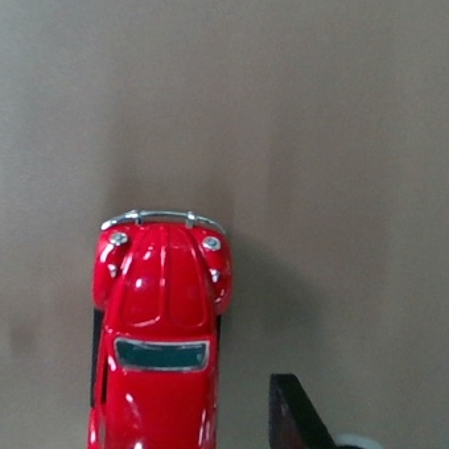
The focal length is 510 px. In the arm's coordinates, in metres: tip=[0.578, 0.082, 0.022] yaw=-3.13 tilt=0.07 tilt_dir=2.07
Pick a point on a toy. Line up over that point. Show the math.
Toy: pixel (157, 365)
Spot straight below the gripper: (119, 385)
Offset right in the picture ≈ 0.012 m
Offset up in the picture ≈ 0.014 m
Picture right, in the arm's axes = (cos(yaw), sin(yaw)) = (cos(-3.13), sin(-3.13)) = (-1.000, -0.012)
Picture up, in the arm's axes = (-sin(yaw), cos(yaw)) = (0.012, -1.000)
Move = offset right × picture right + offset up × picture up = 0.012 × (-1.000, -0.012) + 0.014 × (0.012, -1.000) = (-0.012, -0.014) m
Goal = tip + move = (0.578, 0.082) + (-0.012, -0.014) = (0.566, 0.068) m
Distance to move = √((-0.012)² + (-0.014)²) = 0.018 m
Already lined up (within 0.02 m)? 0.018 < 0.02, so yes
